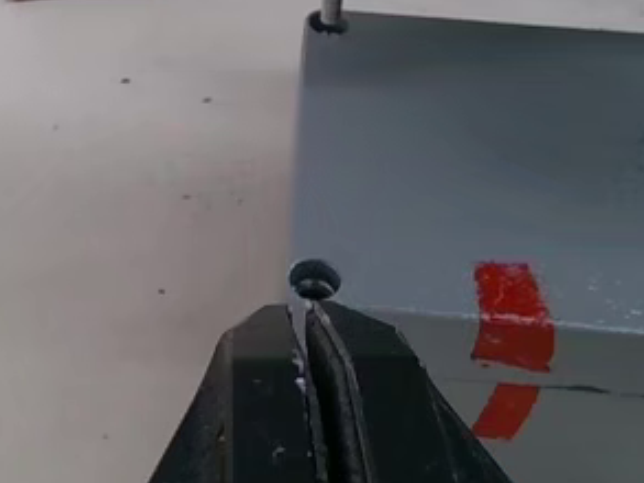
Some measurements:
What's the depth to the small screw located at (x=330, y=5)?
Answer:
about 16.0 centimeters
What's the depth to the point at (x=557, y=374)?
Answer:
about 13.2 centimeters
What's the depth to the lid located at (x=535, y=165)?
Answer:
about 14.4 centimeters
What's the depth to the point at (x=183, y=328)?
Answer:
about 18.4 centimeters
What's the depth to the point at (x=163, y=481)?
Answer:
about 6.6 centimeters
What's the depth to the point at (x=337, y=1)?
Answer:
about 16.0 centimeters
